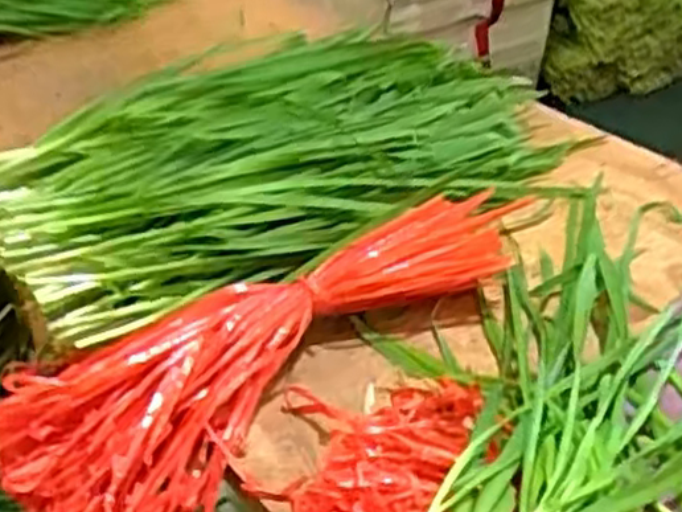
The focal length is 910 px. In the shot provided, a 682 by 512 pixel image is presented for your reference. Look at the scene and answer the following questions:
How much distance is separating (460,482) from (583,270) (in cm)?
23.3

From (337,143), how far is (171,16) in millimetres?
518

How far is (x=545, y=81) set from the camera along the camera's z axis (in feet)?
7.747

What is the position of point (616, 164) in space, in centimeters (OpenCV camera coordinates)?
(22.5, -7.4, 77.1)

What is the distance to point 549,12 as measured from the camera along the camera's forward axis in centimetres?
231.6

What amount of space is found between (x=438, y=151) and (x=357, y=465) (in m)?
0.362

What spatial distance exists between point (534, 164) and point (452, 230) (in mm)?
200

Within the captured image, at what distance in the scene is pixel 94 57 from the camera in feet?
3.336

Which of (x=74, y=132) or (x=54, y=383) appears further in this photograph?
(x=74, y=132)

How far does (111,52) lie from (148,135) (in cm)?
30.8

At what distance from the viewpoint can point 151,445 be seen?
0.485 m

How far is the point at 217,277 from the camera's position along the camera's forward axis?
23.39 inches

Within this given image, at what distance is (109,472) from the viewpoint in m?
0.472

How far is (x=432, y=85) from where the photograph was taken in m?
0.852

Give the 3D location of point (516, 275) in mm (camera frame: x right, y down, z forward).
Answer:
(119, 14, 634)

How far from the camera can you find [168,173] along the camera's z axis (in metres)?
0.670

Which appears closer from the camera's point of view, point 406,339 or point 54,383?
point 54,383

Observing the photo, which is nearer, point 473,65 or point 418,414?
point 418,414

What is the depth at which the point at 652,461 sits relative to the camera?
43.9 cm

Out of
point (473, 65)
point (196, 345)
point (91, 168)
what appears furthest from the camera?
point (473, 65)

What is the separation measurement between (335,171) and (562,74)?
180.5 centimetres

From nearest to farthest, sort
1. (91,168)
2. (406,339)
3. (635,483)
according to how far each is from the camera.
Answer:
(635,483) → (406,339) → (91,168)

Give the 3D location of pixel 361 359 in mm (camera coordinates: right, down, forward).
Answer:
(13, 67, 592)
